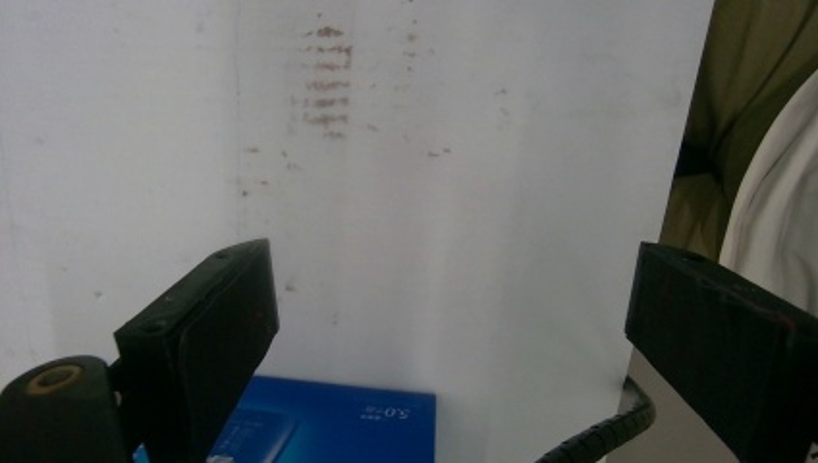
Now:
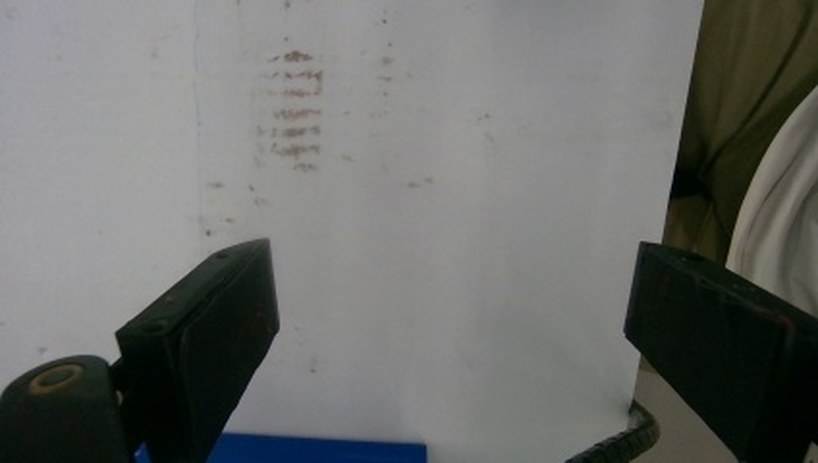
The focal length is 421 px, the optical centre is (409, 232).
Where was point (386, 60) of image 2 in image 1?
[411, 37]
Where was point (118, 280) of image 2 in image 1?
[164, 234]
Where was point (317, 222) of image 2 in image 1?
[343, 186]
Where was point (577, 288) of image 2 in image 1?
[580, 254]
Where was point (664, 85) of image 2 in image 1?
[672, 65]
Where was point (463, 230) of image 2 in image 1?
[477, 197]
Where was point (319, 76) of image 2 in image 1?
[348, 50]
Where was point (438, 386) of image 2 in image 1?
[449, 340]
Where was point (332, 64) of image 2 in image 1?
[361, 40]
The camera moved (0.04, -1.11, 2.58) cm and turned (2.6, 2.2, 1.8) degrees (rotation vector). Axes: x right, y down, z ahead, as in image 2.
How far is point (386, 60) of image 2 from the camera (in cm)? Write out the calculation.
Match in image 1: (411, 37)
Lens distortion: small
With the camera's turn undone = (411, 37) rotated by (-2.6, -2.2, -1.8) degrees = (389, 60)
Shift in x = 389 - 386 = 3 px, too small to triangulate
Depth by eye: about 25.2 cm
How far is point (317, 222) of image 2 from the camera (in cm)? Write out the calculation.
Match in image 1: (343, 186)
Lens distortion: small
With the camera's turn undone = (343, 186) rotated by (-2.6, -2.2, -1.8) degrees = (325, 207)
Shift in y = 207 - 222 = -15 px
Pixels from centre = 207 - 232 = -25 px
Depth = (focal length * move down - pixels from centre * move ahead) / shift = (421 * (-1.11) - (-25) * 2.58) / (-15) = (-467.31 - (-64.5)) / (-15) = -402.81 / (-15) = 26.9 cm
